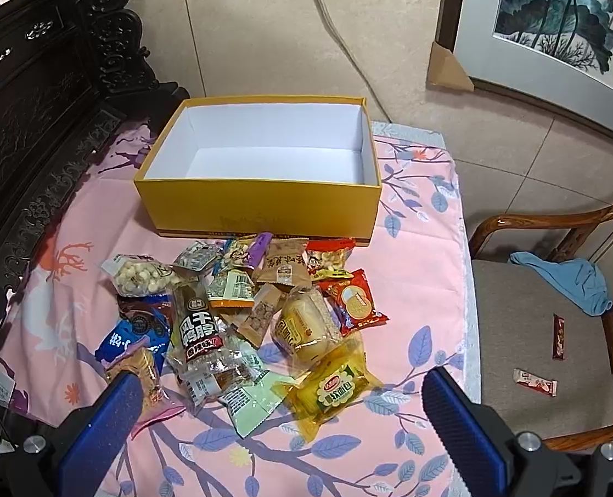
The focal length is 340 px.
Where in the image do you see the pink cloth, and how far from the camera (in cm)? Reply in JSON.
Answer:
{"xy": [419, 267], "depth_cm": 46.7}

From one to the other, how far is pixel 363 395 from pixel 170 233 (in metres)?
0.36

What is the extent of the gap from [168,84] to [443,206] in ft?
1.92

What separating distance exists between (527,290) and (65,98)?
1.12m

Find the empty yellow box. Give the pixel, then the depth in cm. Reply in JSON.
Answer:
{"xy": [264, 202], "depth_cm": 42.4}

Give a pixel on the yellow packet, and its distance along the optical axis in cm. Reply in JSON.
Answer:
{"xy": [334, 390], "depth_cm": 32.6}

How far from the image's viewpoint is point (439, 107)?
63.9 cm

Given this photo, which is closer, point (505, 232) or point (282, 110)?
point (282, 110)

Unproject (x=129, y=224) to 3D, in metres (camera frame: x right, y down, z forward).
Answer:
(-0.296, -0.044, 0.514)

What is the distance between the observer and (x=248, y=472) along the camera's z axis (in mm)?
307

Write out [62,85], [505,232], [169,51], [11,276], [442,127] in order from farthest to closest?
1. [505,232]
2. [442,127]
3. [169,51]
4. [62,85]
5. [11,276]

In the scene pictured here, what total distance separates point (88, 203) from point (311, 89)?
1.660ft

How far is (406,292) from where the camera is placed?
17.50 inches

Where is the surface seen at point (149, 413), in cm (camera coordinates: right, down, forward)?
(-17.7, 18.7, 32.0)

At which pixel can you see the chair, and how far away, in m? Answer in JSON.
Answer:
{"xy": [539, 332], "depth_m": 0.650}

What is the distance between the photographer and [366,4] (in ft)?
1.60

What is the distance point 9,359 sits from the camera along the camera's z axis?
0.36 meters

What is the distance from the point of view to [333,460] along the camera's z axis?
31.7 cm

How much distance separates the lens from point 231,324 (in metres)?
0.39

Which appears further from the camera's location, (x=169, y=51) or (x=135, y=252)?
(x=169, y=51)

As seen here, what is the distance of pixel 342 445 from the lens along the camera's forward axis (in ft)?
1.07
